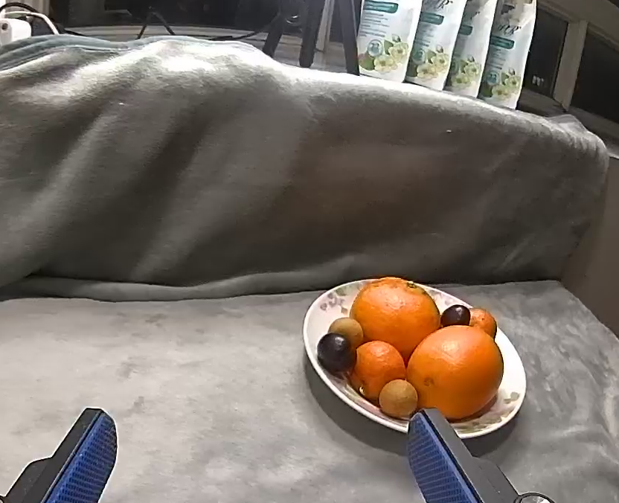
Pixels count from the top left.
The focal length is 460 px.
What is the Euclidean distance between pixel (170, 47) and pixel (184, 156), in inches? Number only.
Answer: 3.7
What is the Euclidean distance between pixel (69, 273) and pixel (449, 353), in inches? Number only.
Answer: 12.5
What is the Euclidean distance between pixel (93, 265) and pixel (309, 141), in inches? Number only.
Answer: 8.4
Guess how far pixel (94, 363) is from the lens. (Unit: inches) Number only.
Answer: 11.8
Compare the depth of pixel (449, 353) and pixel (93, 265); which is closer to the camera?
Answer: pixel (449, 353)
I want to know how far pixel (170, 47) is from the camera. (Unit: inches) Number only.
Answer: 13.2
